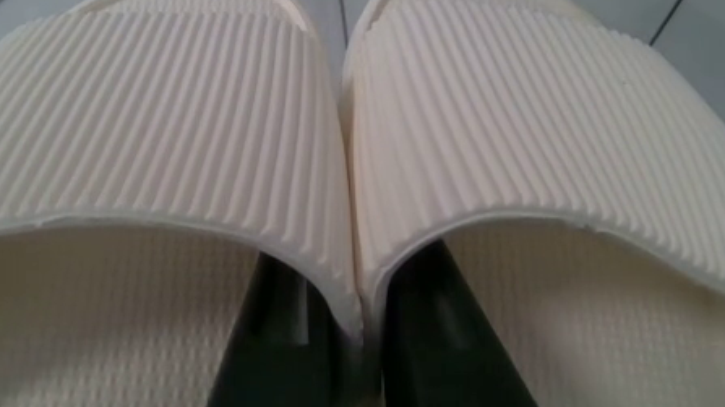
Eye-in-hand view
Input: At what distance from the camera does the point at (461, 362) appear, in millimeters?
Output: 76 millimeters
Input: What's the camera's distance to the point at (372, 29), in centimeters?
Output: 14.7 centimeters
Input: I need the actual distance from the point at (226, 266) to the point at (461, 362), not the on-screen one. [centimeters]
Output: 6.1 centimeters
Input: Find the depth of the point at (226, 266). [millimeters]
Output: 117 millimeters
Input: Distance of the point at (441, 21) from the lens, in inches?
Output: 5.4 inches
